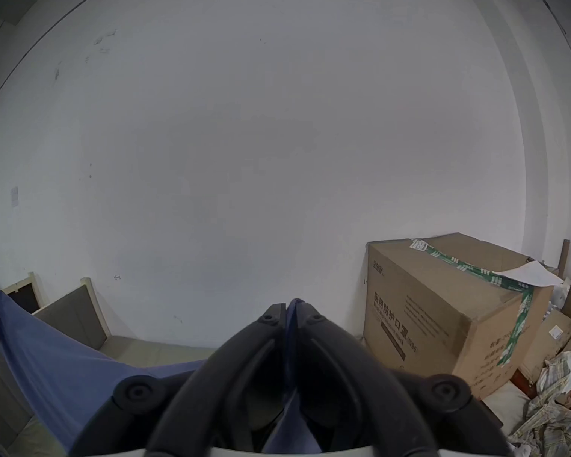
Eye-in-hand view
Comparing pixel (421, 313) and pixel (137, 68), the more distant object is pixel (137, 68).
Seen from the camera, pixel (408, 215) lies at a depth of 85.9 centimeters.
The real-world distance between pixel (160, 59) and pixel (408, 215) is approximately 139.8 centimeters.
The camera is separated from pixel (174, 256) by 87.7 centimeters.
The actual distance between pixel (174, 256) and pixel (193, 299) is close to 22.1 centimeters.
Pixel (193, 299) sits 91.5 centimeters from the camera.
